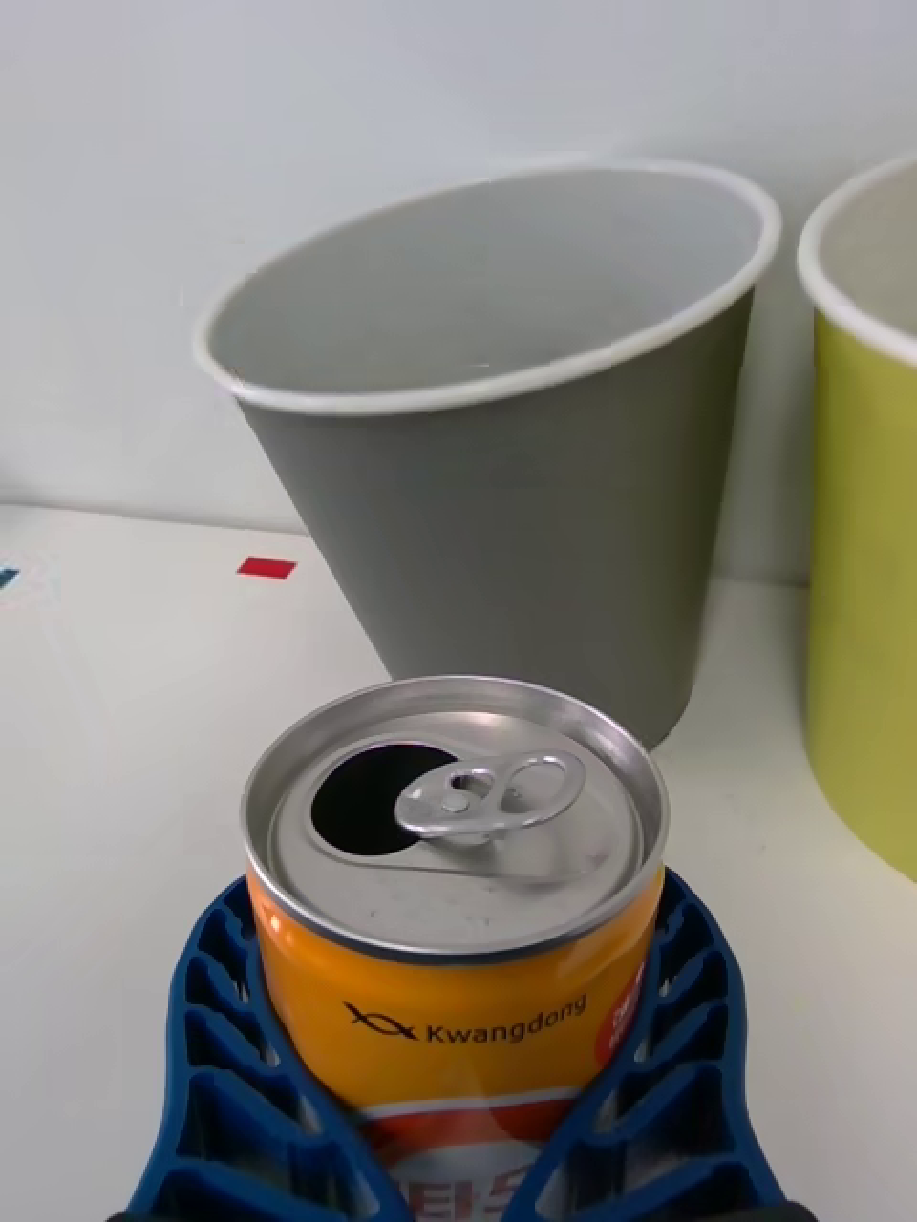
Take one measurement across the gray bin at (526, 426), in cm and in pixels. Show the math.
True size ≈ 18.6 cm
Edges: (203, 363), (726, 465)
Apparent size = √((726 − 203)² + (465 − 363)²) = 533 px
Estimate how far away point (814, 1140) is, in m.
0.248
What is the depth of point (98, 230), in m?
0.435
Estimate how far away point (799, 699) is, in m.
0.375
